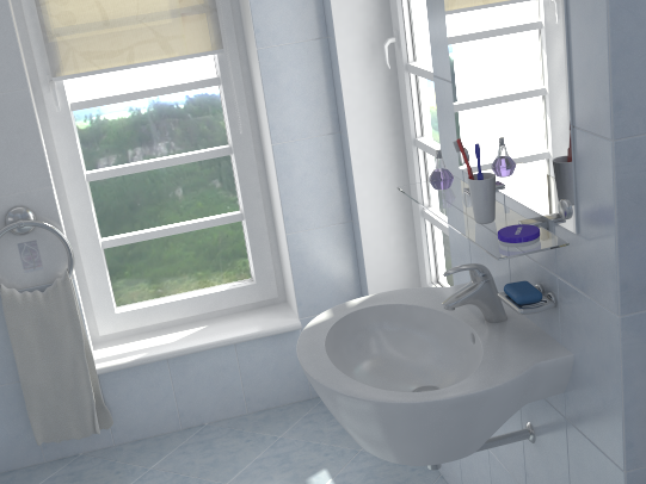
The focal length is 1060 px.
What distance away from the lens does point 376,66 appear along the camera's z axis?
365 centimetres

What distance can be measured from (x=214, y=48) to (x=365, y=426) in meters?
1.97

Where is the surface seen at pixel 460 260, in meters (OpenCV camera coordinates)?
(0.36, 0.05, 2.77)

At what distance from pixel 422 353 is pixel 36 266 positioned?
166cm

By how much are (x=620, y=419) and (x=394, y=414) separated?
0.44 metres

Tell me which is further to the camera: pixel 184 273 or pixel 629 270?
pixel 184 273

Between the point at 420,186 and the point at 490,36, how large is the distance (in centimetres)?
44

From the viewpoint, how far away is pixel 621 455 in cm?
205

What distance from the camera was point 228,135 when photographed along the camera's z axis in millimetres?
3896

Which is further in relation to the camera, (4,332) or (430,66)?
(4,332)

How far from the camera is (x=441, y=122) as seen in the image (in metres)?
2.70

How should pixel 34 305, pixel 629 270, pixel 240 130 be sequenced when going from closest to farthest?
pixel 629 270 → pixel 34 305 → pixel 240 130

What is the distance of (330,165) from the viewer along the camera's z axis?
3.81 m

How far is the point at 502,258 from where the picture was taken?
79.5 inches

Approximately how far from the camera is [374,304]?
8.56ft

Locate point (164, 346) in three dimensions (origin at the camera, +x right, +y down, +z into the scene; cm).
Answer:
(-58, 38, 387)

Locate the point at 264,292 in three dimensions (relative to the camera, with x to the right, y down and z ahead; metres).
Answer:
(-0.23, 0.20, 4.08)

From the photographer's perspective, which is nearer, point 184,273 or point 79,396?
point 79,396

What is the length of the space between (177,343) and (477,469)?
4.40 feet

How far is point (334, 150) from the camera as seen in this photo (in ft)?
12.5

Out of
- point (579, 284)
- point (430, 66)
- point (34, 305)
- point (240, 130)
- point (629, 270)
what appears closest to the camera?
point (629, 270)

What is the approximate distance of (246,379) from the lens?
3.96m

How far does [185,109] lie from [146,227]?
1.50 ft
